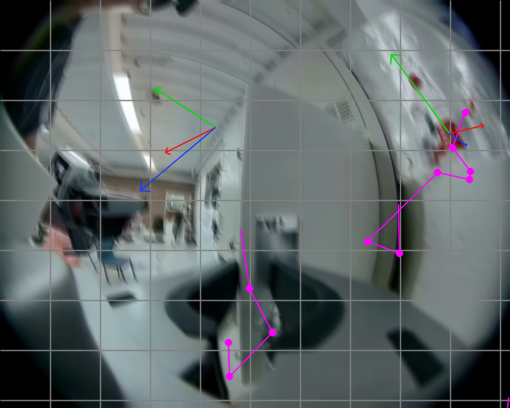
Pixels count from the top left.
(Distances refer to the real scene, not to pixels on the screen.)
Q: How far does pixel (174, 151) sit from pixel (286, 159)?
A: 3.89 m
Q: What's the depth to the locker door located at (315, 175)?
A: 0.11 m
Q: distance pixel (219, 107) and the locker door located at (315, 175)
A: 2.24 m
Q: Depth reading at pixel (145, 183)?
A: 3.58 m
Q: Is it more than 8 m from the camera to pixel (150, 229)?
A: no
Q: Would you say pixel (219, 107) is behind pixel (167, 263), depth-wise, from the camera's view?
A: no
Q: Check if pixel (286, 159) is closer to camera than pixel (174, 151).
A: yes
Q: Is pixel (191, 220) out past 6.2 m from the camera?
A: no
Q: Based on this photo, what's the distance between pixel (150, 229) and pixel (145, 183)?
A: 1.75 m
